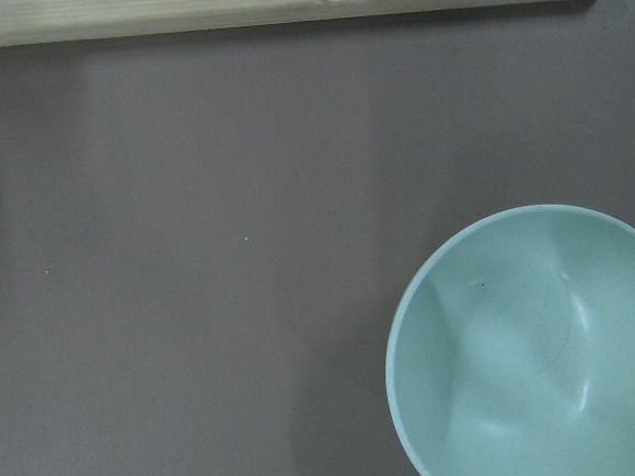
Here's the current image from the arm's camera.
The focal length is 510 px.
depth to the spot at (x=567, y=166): 26.4 centimetres
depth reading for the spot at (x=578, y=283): 24.7 centimetres
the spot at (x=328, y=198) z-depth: 25.6 centimetres
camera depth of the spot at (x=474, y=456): 23.7 centimetres
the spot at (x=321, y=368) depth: 25.4 centimetres
